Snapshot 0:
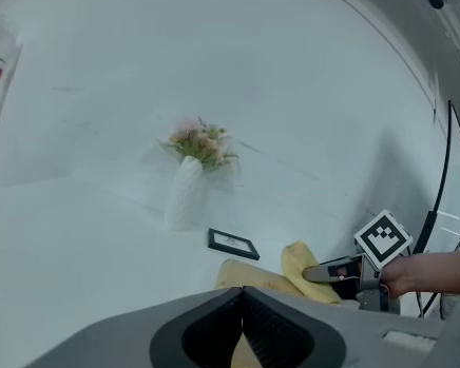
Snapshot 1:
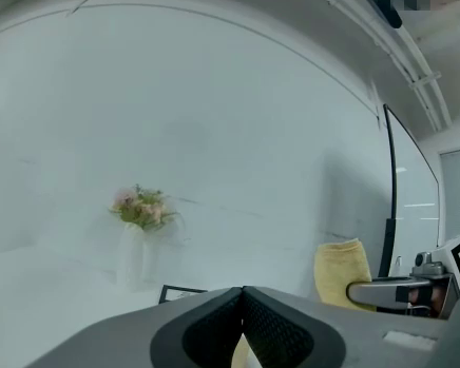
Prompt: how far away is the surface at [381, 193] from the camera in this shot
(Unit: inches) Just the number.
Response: 34.3

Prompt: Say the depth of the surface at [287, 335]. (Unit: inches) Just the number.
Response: 2.0

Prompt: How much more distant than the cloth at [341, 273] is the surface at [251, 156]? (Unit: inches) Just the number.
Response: 19.6

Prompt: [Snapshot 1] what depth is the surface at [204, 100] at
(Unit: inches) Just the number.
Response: 26.1

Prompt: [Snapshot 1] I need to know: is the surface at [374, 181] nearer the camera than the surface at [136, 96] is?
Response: No

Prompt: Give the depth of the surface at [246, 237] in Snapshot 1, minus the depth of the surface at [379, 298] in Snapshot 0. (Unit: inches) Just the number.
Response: 17.4

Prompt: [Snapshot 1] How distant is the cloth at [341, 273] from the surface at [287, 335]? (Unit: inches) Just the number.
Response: 6.8

